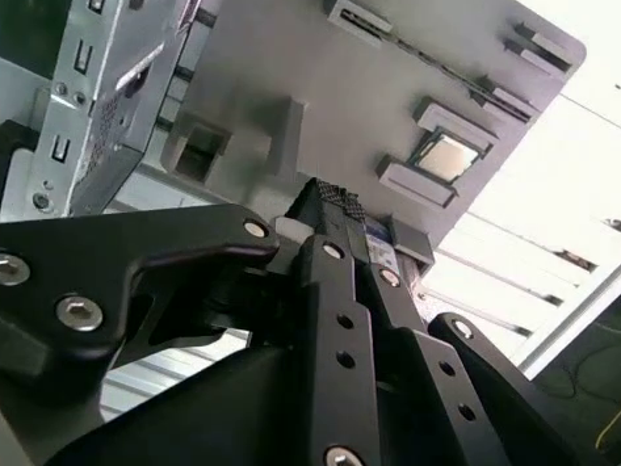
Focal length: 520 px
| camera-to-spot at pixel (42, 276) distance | 2.9 in. |
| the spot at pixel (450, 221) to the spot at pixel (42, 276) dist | 14.0 in. |
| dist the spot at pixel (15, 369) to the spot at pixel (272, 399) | 1.4 in. |
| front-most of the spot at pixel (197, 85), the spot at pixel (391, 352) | The spot at pixel (391, 352). |
